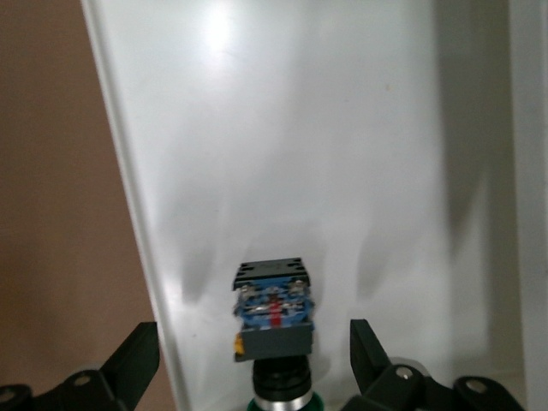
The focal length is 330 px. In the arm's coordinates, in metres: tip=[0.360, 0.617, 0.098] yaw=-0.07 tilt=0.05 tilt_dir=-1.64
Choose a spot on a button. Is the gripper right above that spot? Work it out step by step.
Button: at (272, 313)
Spot straight below the gripper: (254, 327)
Gap right in the picture: about 0.009 m
Gap up in the picture: about 0.009 m
Picture right, in the arm's axes = (cos(yaw), sin(yaw)) = (cos(-0.07), sin(-0.07)) = (0.998, -0.070)
Picture up, in the arm's axes = (-sin(yaw), cos(yaw)) = (0.070, 0.998)
Move = gap right * picture right + gap up * picture up = 0.009 * (0.998, -0.070) + 0.009 * (0.070, 0.998) = (0.010, 0.008) m
Target = tip + move = (0.360, 0.617) + (0.010, 0.008) = (0.370, 0.625) m
Distance to move = sqrt(0.010^2 + 0.008^2) = 0.013 m
Lined up (within 0.02 m)? 0.013 < 0.02, so yes
